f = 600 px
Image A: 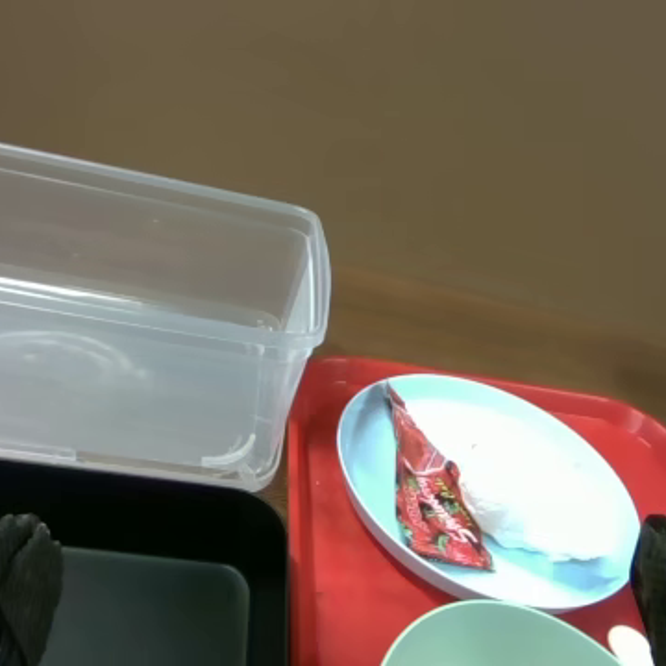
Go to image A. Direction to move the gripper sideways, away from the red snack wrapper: left.
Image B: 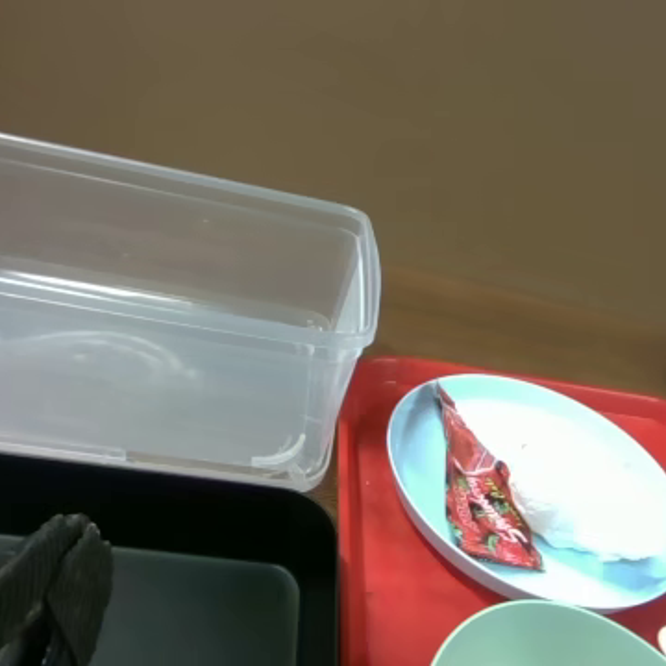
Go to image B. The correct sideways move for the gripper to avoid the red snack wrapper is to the left.
